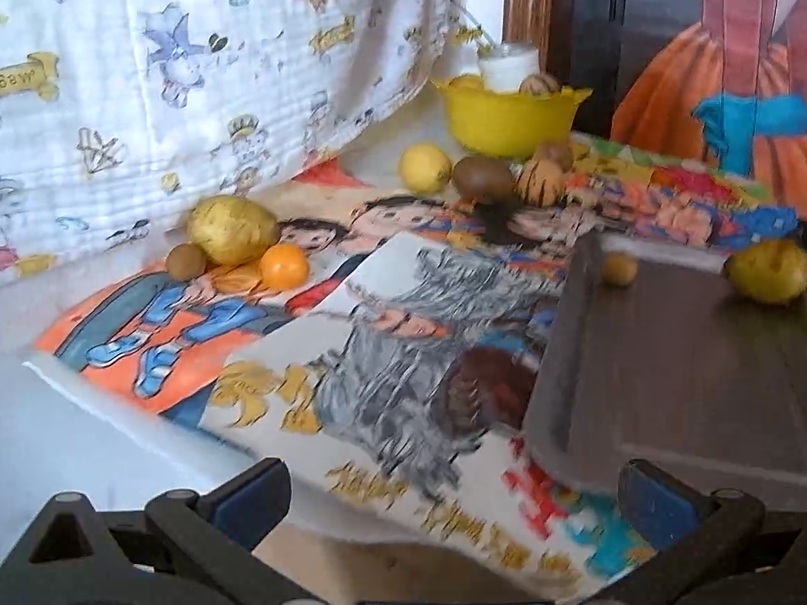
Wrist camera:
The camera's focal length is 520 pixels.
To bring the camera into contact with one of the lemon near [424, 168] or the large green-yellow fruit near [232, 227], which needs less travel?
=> the large green-yellow fruit
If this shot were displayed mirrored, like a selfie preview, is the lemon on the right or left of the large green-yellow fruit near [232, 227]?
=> left
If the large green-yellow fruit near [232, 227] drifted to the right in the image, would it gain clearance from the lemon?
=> no
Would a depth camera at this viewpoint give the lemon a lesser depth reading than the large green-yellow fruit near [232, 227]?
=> no
